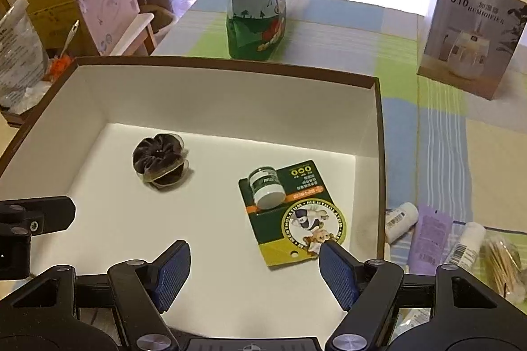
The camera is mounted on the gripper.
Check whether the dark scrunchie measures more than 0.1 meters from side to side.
No

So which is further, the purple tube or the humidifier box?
The humidifier box.

